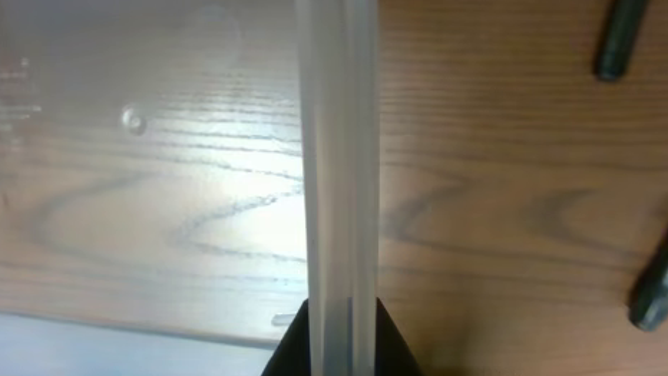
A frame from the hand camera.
quick q: the surface at x=466, y=203 under 10 centimetres from the cam? Yes or no? -> no
The surface at x=526, y=280 and the surface at x=652, y=88: which is further from the camera? -> surface at x=526, y=280
How far does the surface at x=30, y=188 sit from the surface at x=466, y=203 in centimetres? Leave out the unit. -> 27
Can you see whether the surface at x=551, y=132 or the surface at x=625, y=299 is farther from the camera? -> surface at x=625, y=299
Let me know the depth of the surface at x=30, y=188. Report lengths in centimetres. Leave out the unit. -> 29
